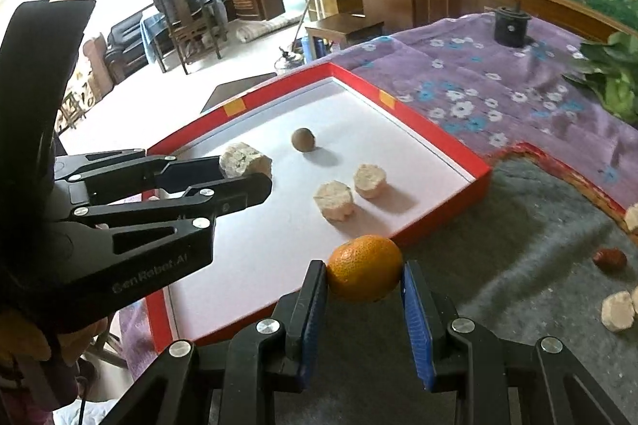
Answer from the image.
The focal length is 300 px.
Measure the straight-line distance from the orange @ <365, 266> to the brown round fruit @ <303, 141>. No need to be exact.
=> 17 cm
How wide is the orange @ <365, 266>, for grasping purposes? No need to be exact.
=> 3 cm
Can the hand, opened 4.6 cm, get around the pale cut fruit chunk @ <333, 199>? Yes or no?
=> yes
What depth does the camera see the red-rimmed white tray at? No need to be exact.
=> 21 cm
